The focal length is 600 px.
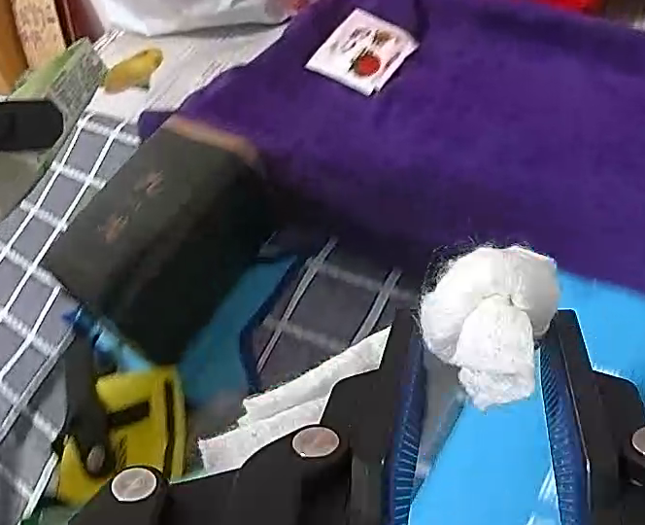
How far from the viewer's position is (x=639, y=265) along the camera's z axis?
0.266 metres

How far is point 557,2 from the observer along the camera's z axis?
0.379 meters

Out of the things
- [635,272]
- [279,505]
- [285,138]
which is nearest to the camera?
[279,505]

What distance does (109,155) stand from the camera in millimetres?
428

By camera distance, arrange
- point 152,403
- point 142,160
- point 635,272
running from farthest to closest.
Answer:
point 142,160 > point 152,403 > point 635,272

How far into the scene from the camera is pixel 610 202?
29.6cm

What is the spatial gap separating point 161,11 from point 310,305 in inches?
13.28

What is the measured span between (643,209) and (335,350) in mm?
179

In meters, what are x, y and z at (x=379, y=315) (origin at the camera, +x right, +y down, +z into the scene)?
(0.028, 0.027, 0.300)

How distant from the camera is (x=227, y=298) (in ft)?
1.100

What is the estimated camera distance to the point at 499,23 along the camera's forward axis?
1.285ft

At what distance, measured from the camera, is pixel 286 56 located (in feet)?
1.365

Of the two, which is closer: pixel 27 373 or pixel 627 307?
pixel 627 307

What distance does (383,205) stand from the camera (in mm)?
339

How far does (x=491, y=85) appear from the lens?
37.7cm

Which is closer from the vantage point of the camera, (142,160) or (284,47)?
(142,160)

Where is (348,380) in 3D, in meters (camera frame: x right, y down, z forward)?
(0.004, 0.020, 0.099)

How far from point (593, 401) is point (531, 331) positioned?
0.021 metres

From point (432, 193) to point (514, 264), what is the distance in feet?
0.748

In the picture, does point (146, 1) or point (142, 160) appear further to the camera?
point (146, 1)

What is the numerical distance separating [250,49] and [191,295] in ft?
0.878

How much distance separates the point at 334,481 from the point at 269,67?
1.216ft

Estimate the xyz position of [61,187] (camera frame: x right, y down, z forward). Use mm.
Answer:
(-207, -50, 435)
